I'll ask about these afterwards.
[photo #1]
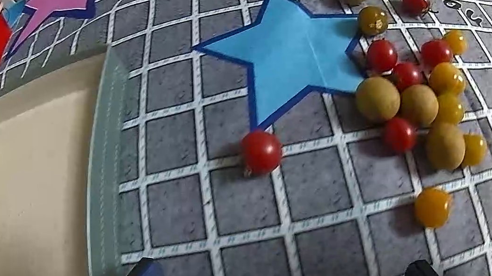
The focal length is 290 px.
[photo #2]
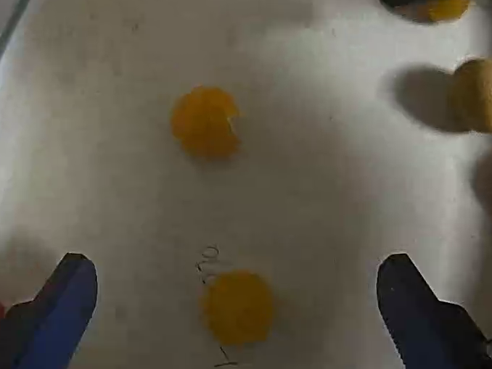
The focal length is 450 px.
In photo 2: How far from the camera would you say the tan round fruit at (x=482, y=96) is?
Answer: 12.9 centimeters, roughly.
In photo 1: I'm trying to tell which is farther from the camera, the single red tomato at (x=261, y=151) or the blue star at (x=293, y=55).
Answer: The blue star sits farther back.
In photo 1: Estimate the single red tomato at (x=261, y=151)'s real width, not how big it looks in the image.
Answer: Looks like 2.1 centimeters.
